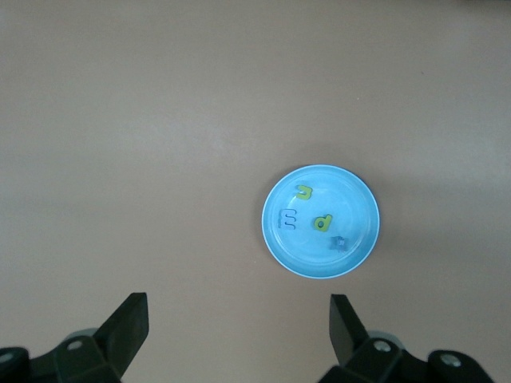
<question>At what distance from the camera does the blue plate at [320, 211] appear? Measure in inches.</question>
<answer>The depth is 21.8 inches.</answer>
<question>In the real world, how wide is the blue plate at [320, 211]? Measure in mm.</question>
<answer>About 200 millimeters across.</answer>
